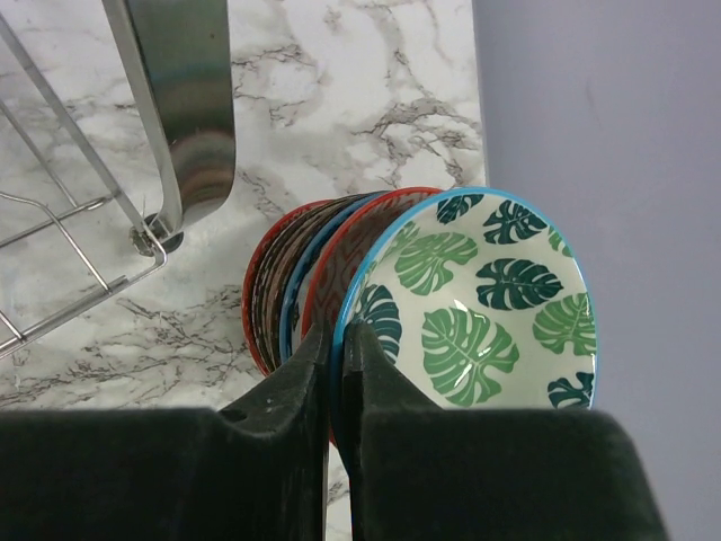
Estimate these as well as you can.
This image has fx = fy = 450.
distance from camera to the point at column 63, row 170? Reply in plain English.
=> The camera is 23.0 cm from the point at column 63, row 170.
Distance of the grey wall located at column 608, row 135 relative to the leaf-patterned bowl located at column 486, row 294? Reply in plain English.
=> ~23.5 cm
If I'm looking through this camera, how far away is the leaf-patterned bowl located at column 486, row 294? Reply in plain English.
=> I'd say 19.5 cm.
